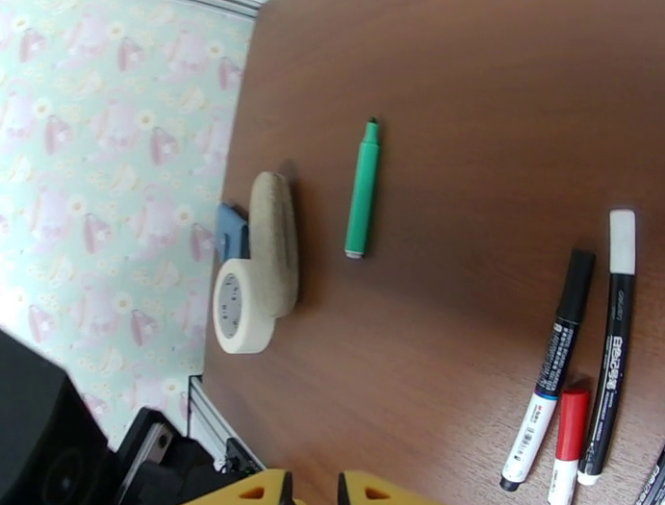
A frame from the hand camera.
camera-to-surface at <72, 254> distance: 0.571m
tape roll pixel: <243, 312>
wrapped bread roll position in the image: Wrapped bread roll not found
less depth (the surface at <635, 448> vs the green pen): The surface at <635, 448>
